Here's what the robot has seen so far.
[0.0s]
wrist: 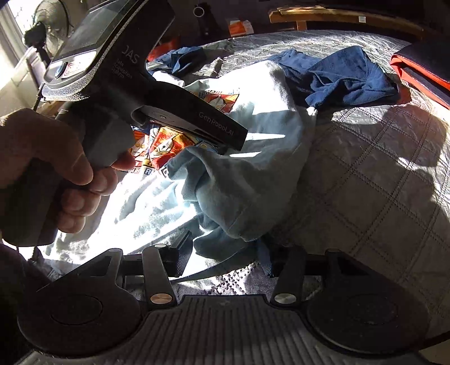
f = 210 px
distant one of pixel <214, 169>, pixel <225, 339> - pixel <214, 169>
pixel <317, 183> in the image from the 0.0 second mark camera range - 17.9 centimetres
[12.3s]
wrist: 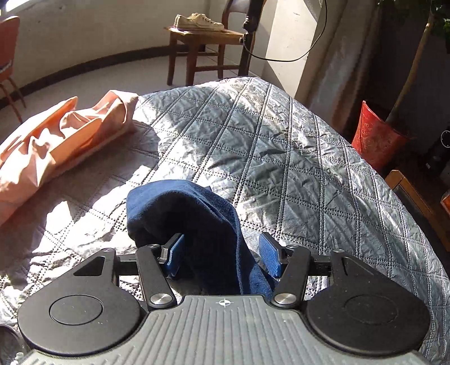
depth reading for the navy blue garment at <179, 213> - 15.3 centimetres
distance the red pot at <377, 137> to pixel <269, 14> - 77.8 centimetres
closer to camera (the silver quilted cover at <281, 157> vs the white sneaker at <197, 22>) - the silver quilted cover
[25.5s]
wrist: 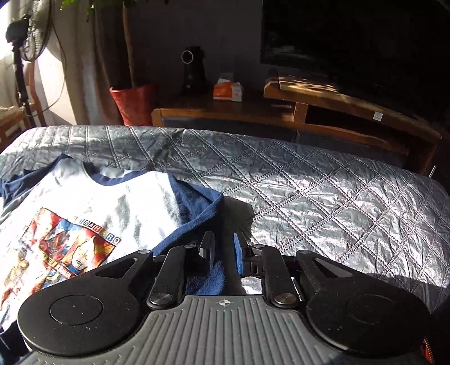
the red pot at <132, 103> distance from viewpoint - 83.6 centimetres
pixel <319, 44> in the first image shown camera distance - 36.0 centimetres
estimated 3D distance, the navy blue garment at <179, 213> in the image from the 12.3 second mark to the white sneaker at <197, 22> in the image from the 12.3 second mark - 106.5 centimetres
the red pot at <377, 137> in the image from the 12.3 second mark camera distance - 58.9 centimetres
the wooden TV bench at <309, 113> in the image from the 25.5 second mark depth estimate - 74.2 centimetres
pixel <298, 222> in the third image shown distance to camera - 22.7 centimetres
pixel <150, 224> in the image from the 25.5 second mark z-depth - 21.8 centimetres
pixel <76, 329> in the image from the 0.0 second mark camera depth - 3.5 centimetres
